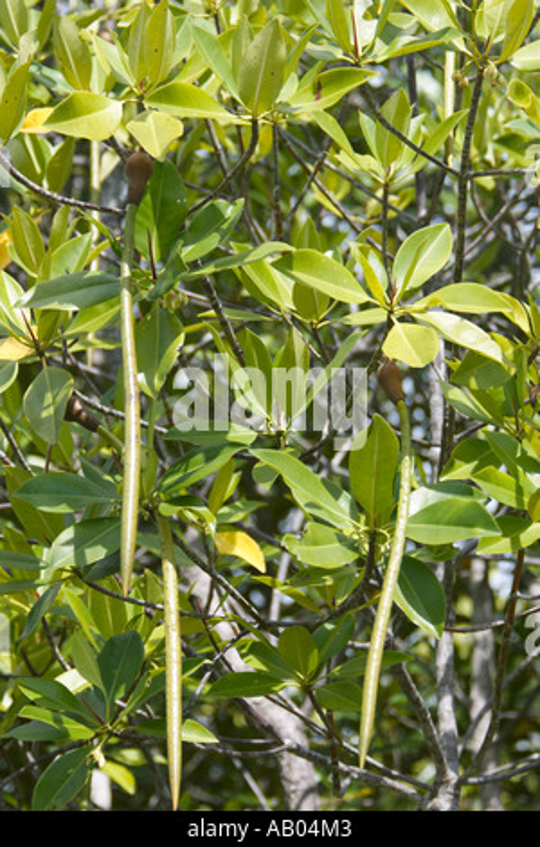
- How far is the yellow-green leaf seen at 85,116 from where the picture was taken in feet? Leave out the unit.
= 5.4
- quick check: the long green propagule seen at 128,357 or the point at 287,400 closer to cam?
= long green propagule seen at 128,357
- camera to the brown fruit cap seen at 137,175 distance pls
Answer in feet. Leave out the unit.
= 5.6
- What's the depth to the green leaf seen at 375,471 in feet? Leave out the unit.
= 5.5
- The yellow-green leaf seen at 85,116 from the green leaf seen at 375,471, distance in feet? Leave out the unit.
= 1.6
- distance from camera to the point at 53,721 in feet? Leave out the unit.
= 5.9
